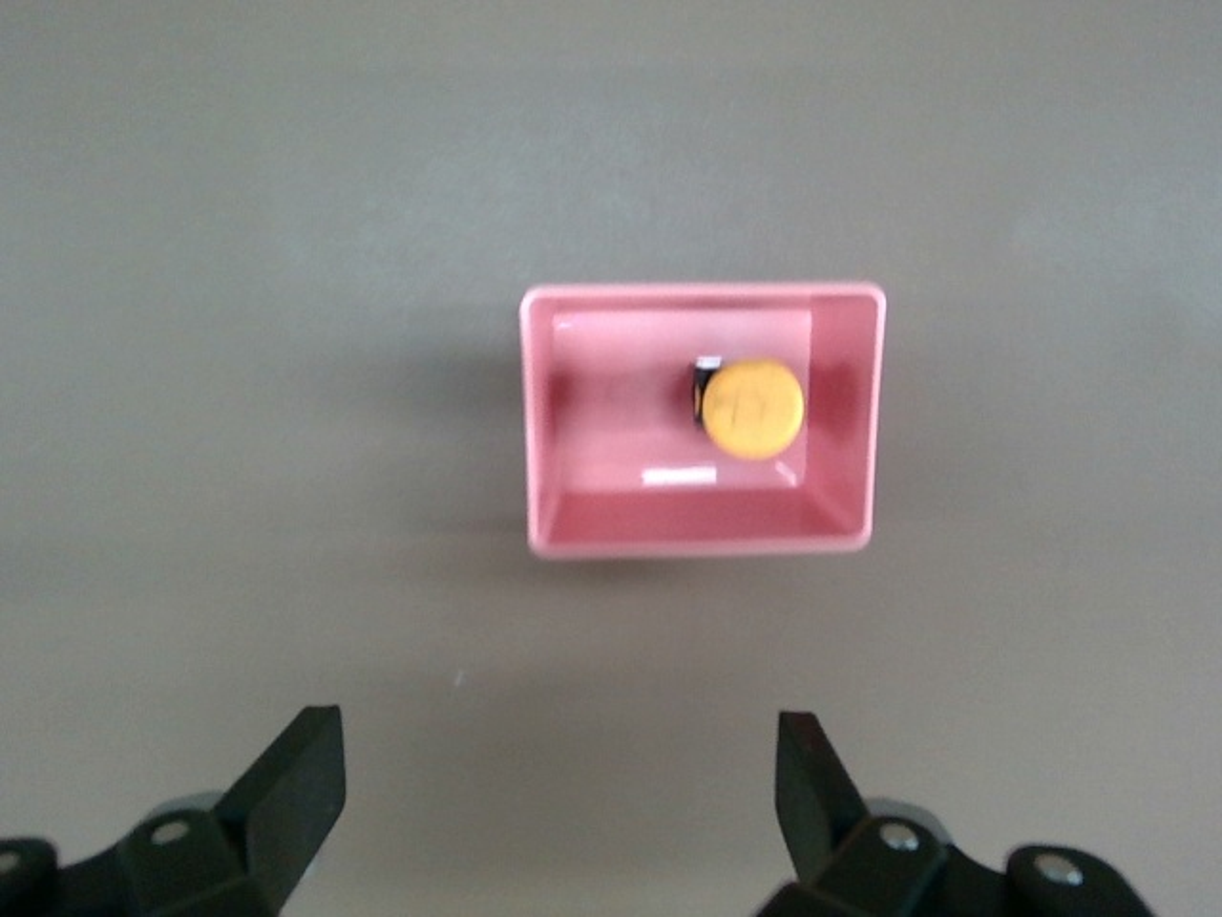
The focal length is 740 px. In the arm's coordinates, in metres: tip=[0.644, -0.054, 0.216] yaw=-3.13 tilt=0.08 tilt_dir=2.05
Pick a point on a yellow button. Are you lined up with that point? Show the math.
Yellow button: pixel (749, 411)
Spot straight below the gripper: (573, 536)
Gap right in the picture ≈ 0.071 m
Gap up in the picture ≈ 0.053 m
Picture right, in the arm's axes = (cos(yaw), sin(yaw)) = (cos(-3.13), sin(-3.13)) = (-1.000, -0.012)
Picture up, in the arm's axes = (-sin(yaw), cos(yaw)) = (0.012, -1.000)
Move = gap right × picture right + gap up × picture up = 0.071 × (-1.000, -0.012) + 0.053 × (0.012, -1.000) = (-0.070, -0.054) m
Goal = tip + move = (0.644, -0.054) + (-0.070, -0.054) = (0.574, -0.108) m
Length of the move = √((-0.070)² + (-0.054)²) = 0.088 m
Lined up (within 0.02 m)? 0.088 ≥ 0.02, so no
